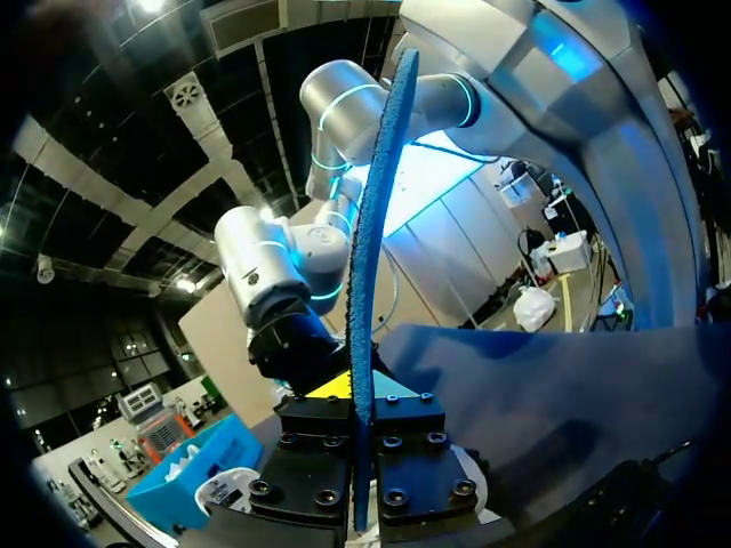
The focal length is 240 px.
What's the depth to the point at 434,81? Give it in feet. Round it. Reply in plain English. As far as I can tell, the point at 434,81 is 1 ft from the camera.
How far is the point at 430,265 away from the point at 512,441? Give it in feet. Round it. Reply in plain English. A string stretched from the point at 430,265 to the point at 512,441 would measure 7 ft.
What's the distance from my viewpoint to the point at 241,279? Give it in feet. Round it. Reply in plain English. The camera is separated from the point at 241,279 by 1 ft.
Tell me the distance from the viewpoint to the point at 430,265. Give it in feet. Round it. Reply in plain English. The range from the camera to the point at 430,265 is 7 ft.
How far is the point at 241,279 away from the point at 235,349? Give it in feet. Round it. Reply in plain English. The Euclidean distance from the point at 241,279 to the point at 235,349 measures 8 ft.
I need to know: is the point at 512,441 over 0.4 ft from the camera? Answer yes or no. yes
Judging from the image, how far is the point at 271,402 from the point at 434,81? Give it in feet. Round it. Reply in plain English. As the crow flies, the point at 271,402 to the point at 434,81 is 9 ft.
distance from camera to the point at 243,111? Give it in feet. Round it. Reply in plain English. The point at 243,111 lies at roughly 11 ft from the camera.
